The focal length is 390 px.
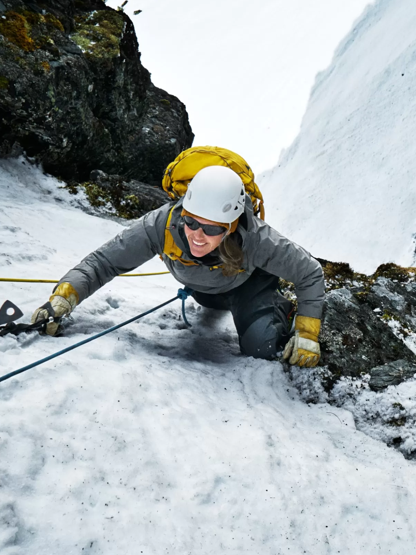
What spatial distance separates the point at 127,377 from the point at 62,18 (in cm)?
979

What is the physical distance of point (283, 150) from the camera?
26.4 meters

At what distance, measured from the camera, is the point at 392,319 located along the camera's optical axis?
13.8ft

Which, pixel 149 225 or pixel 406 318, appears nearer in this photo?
pixel 149 225

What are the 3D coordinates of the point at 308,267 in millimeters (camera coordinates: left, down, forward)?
(-844, -80, 3324)

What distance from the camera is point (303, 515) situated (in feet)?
6.52

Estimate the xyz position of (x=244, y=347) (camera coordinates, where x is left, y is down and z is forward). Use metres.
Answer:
(-0.35, 0.66, 3.71)

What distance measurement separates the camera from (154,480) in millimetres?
1999

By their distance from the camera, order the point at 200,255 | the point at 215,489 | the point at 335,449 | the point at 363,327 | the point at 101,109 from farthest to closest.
the point at 101,109, the point at 363,327, the point at 200,255, the point at 335,449, the point at 215,489

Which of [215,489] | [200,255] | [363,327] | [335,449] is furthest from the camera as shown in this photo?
[363,327]

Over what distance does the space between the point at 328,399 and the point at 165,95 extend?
47.0ft

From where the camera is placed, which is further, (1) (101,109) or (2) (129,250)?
(1) (101,109)

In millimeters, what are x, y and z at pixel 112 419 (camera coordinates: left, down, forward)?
(553, 829, 2267)

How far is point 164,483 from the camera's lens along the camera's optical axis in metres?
2.00

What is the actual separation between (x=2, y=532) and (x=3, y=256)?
380cm

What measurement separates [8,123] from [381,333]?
25.3 feet

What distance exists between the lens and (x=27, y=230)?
6.22 m

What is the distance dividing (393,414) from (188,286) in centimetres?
205

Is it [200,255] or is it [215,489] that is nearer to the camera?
[215,489]

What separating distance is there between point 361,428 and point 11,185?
296 inches

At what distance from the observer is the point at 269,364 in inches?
136

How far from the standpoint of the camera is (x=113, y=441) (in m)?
2.14

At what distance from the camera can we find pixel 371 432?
2819mm
